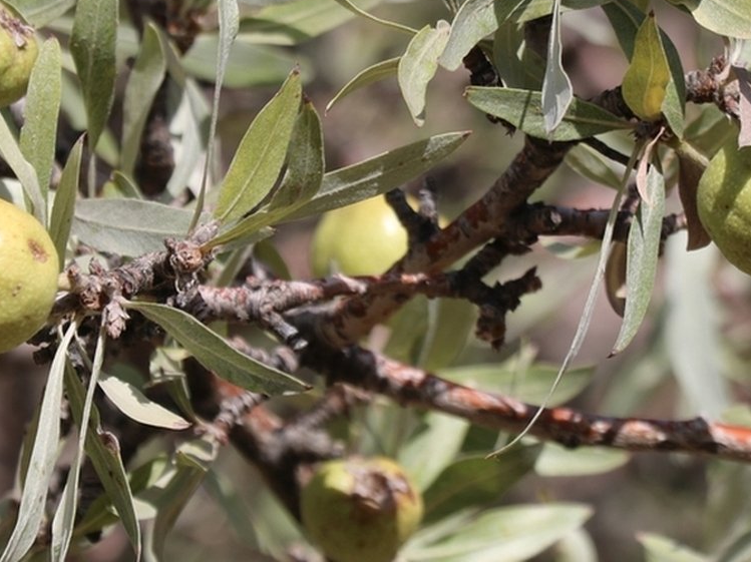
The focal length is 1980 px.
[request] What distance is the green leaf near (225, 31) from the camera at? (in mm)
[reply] 318 mm
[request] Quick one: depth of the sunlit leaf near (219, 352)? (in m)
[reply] 0.323 m
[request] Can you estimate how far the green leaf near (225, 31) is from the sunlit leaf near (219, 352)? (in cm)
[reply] 5.2 cm
